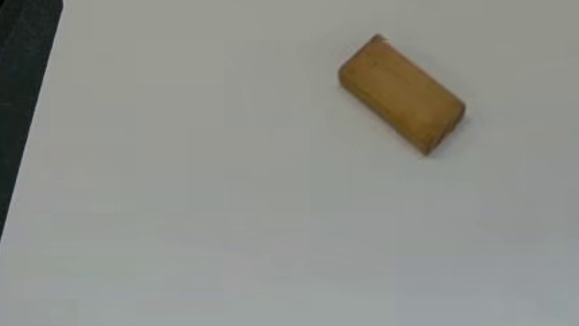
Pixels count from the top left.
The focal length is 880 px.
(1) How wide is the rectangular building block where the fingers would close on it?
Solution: around 0.035 m
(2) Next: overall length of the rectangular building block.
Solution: around 0.063 m
